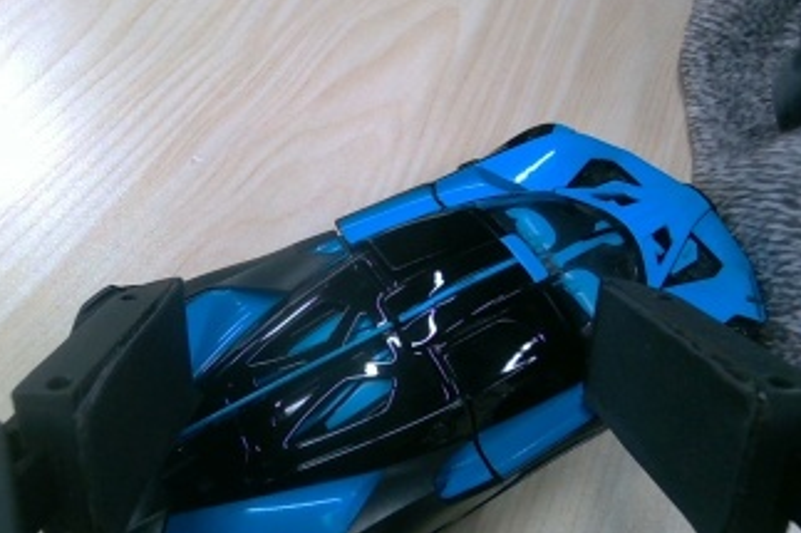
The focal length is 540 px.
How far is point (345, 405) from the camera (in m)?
0.098
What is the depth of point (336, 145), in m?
0.170
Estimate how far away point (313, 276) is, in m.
0.112
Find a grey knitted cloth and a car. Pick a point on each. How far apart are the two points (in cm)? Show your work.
Grey knitted cloth: pixel (779, 179), depth ~ 13.2 cm
Car: pixel (390, 340), depth ~ 10.1 cm
Difference in the image plane ~ 10.6 cm
Depth difference = 13.2 - 10.1 = 3.1 cm
Distance = sqrt(difference in the image plane**2 + depth difference**2) = sqrt(10.6**2 + 3.1**2) = 11.0 cm
